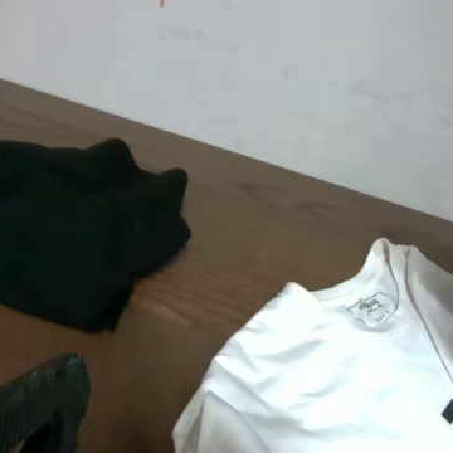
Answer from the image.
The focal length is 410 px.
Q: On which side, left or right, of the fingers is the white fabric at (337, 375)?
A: Right!
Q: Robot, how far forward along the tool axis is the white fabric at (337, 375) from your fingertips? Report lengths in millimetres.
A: That'd be 160 millimetres.
